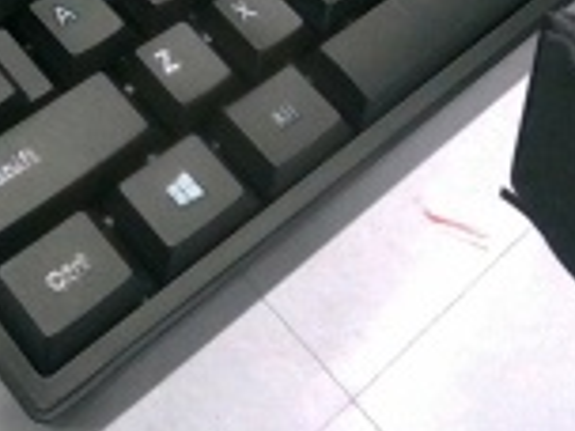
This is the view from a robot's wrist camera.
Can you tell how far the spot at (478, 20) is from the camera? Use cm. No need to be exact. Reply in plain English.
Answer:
Relative to the camera, the spot at (478, 20) sits at a depth of 17 centimetres.
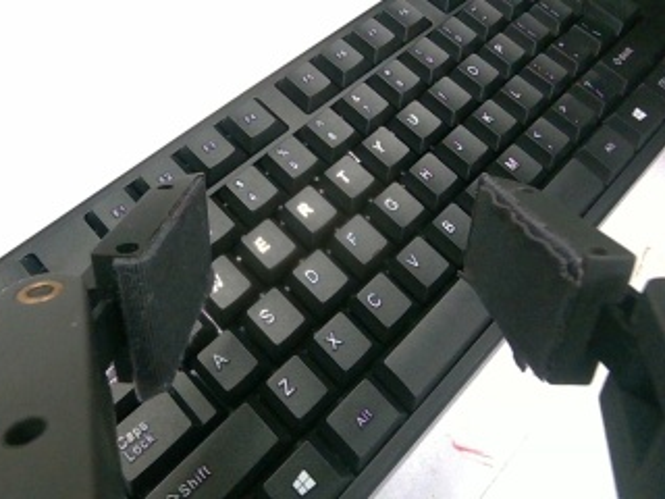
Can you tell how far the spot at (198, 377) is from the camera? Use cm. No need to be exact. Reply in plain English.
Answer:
Relative to the camera, the spot at (198, 377) sits at a depth of 13 centimetres.
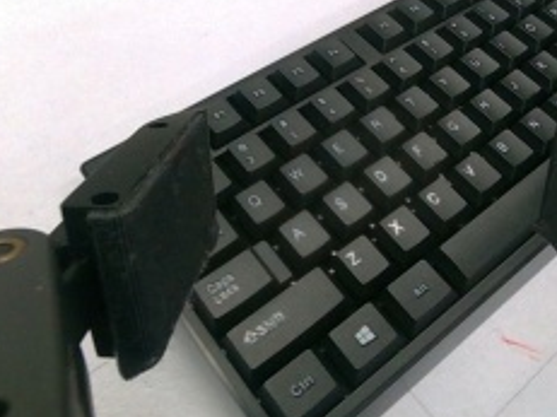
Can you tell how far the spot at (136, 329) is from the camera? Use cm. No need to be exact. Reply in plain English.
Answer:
Relative to the camera, the spot at (136, 329) sits at a depth of 8 centimetres.
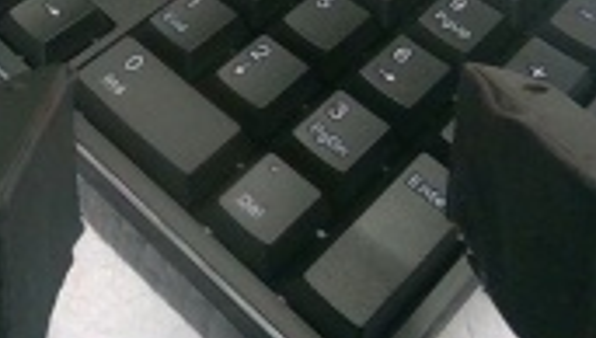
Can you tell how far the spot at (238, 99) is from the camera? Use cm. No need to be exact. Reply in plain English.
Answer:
Relative to the camera, the spot at (238, 99) sits at a depth of 14 centimetres.
